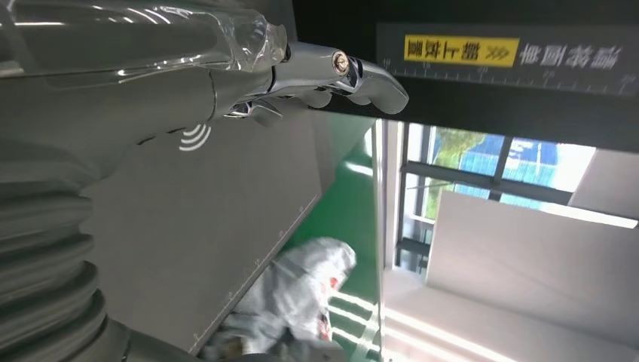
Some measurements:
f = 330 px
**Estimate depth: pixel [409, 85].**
32.2 cm

